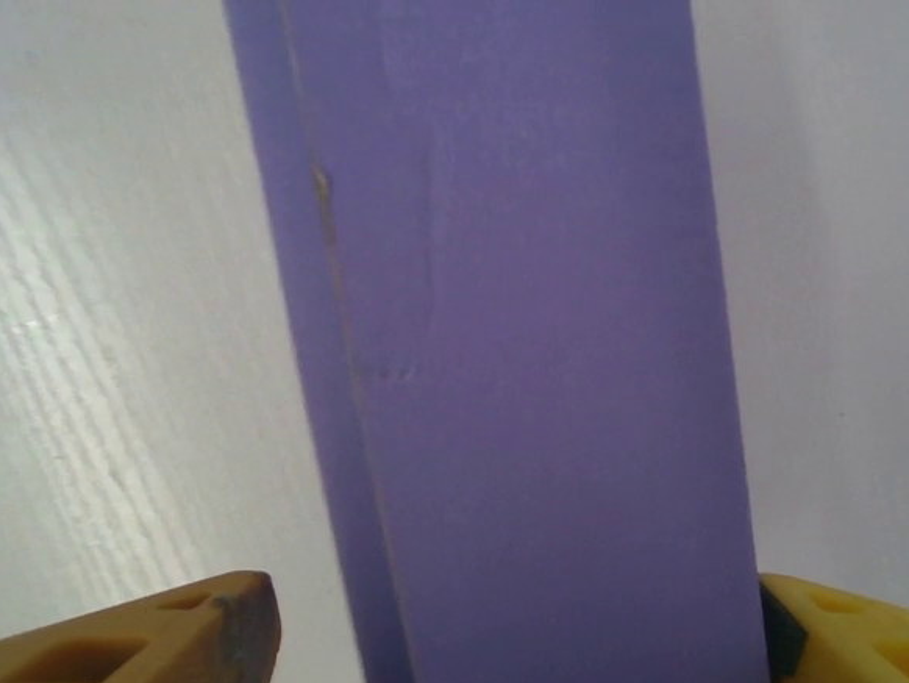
distance from fingertips to the box at 528,391 (centimeters): 4
